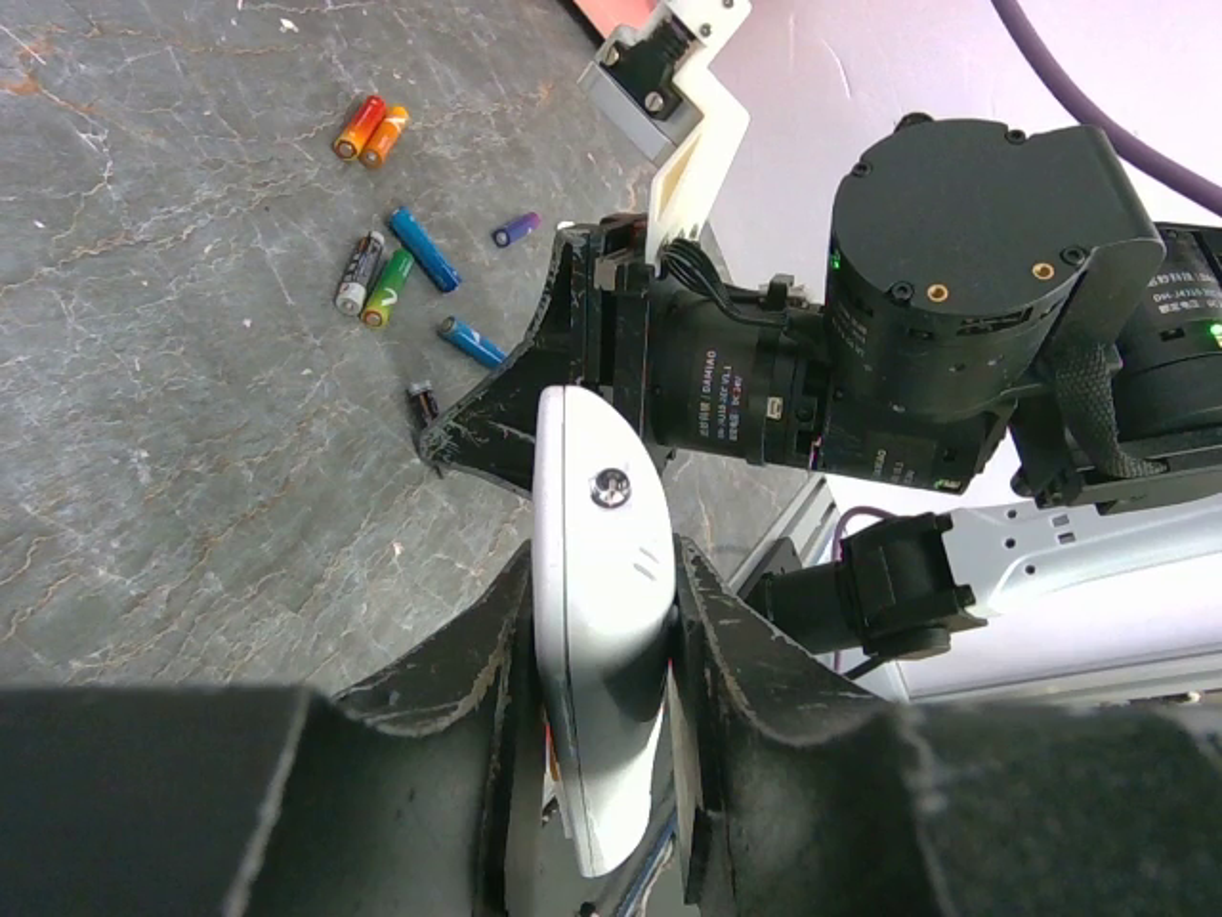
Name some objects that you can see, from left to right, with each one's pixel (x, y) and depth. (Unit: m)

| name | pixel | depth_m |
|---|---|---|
| black and silver battery | [356, 281] | 0.298 |
| orange battery | [367, 119] | 0.334 |
| orange battery | [382, 140] | 0.338 |
| green battery | [386, 293] | 0.309 |
| blue battery | [403, 224] | 0.336 |
| purple battery | [512, 232] | 0.412 |

